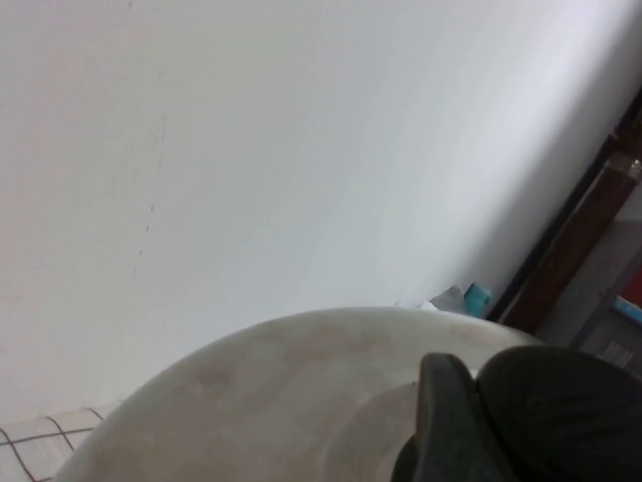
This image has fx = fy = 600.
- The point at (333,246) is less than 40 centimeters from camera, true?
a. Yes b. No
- b
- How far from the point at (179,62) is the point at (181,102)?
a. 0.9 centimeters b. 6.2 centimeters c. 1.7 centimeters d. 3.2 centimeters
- d
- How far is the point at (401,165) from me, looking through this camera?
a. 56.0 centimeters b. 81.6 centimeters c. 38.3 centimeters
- b
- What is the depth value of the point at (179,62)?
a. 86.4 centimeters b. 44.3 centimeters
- b
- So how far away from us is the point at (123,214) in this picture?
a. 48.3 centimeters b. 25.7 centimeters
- a
